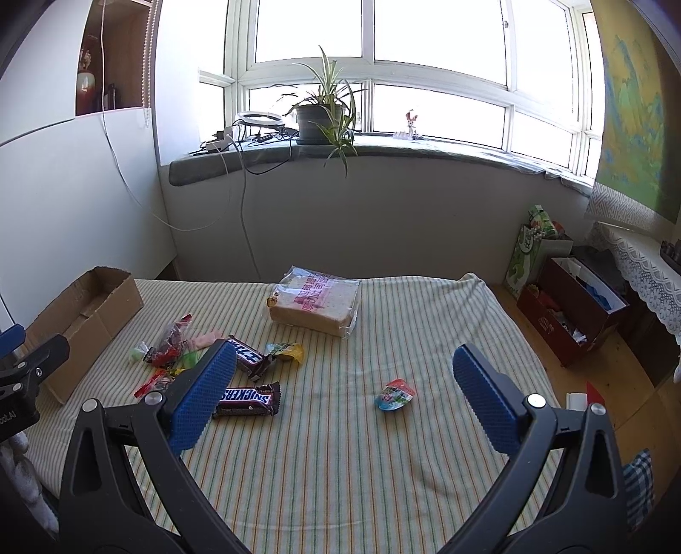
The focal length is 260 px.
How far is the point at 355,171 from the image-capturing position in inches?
25.86

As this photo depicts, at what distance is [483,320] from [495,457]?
7.80 inches

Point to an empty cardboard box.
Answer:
[81,324]

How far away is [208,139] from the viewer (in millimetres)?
1010

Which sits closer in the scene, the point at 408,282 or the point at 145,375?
the point at 145,375

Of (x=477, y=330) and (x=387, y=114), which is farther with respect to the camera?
(x=387, y=114)

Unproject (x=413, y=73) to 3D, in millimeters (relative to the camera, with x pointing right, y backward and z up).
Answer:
(381, -1080, 1050)

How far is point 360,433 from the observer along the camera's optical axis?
212 mm

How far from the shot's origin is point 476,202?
70.0 cm

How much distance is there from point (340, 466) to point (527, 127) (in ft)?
6.238

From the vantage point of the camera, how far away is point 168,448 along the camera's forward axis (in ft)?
0.137

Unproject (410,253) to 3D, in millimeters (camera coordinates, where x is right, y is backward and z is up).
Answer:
(204, -777, 50)

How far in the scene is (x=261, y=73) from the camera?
106.7cm

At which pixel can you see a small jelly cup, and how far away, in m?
[396, 394], 0.231 m

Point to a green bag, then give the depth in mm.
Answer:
[532,256], 675 mm

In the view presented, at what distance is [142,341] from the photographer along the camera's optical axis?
0.293 m

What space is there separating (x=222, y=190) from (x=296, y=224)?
0.240 meters

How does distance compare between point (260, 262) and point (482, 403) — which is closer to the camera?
point (482, 403)

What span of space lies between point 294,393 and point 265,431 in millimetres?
54

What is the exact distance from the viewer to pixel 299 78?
110.1 cm
